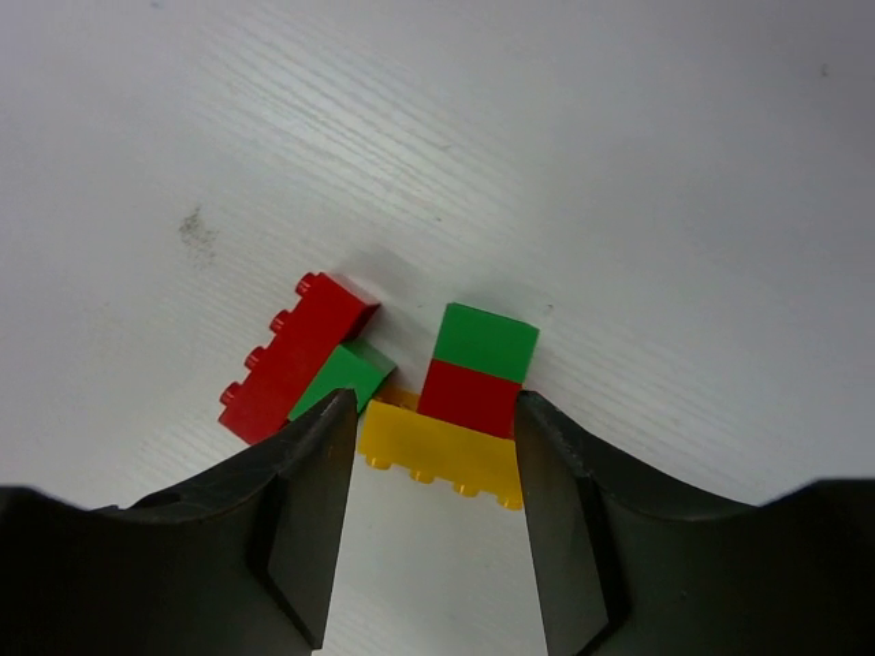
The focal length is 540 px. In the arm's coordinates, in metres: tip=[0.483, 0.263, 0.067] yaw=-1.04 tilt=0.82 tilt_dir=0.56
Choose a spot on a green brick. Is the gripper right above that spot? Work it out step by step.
Green brick: pixel (487, 342)
Where the gripper would land: (438, 385)
Error right in the image ≈ 0.016 m
Error up in the image ≈ 0.014 m
Image right, in the arm's axes = (cos(yaw), sin(yaw)) = (cos(-1.04), sin(-1.04)) = (0.506, -0.862)
Image up, in the arm's axes = (-sin(yaw), cos(yaw)) = (0.862, 0.506)
Move = error right × image right + error up × image up = 0.016 × (0.506, -0.862) + 0.014 × (0.862, 0.506) = (0.020, -0.007) m
Goal = tip + move = (0.483, 0.263) + (0.020, -0.007) = (0.503, 0.256) m
Length of the move = √(0.020² + (-0.007)²) = 0.021 m
Lined up (within 0.02 m)? 0.021 ≥ 0.02, so no
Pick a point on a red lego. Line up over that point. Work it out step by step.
Red lego: pixel (332, 310)
Where the gripper would land: (438, 385)
Error right in the image ≈ -0.034 m
Error up in the image ≈ 0.025 m
Image right, in the arm's axes = (cos(yaw), sin(yaw)) = (cos(-1.04), sin(-1.04)) = (0.506, -0.862)
Image up, in the arm's axes = (-sin(yaw), cos(yaw)) = (0.862, 0.506)
Move = error right × image right + error up × image up = -0.034 × (0.506, -0.862) + 0.025 × (0.862, 0.506) = (0.004, 0.042) m
Goal = tip + move = (0.483, 0.263) + (0.004, 0.042) = (0.487, 0.305) m
Length of the move = √(0.004² + 0.042²) = 0.042 m
Lined up before moving (within 0.02 m)? 0.042 ≥ 0.02, so no
